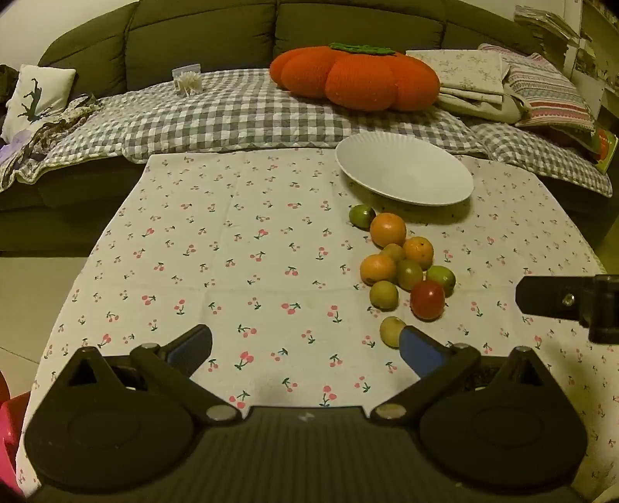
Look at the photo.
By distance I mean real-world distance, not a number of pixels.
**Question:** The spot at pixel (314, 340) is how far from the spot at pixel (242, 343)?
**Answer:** 0.063 m

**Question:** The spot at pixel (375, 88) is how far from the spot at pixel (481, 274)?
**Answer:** 0.346 m

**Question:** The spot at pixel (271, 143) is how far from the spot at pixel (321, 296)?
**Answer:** 0.306 m

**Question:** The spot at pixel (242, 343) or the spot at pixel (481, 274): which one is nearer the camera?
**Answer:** the spot at pixel (242, 343)

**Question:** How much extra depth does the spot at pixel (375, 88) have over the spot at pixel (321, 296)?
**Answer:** 0.143 m

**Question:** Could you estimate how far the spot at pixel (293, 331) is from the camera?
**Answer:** 0.251 m

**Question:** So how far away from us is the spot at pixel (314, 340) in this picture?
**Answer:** 0.244 m

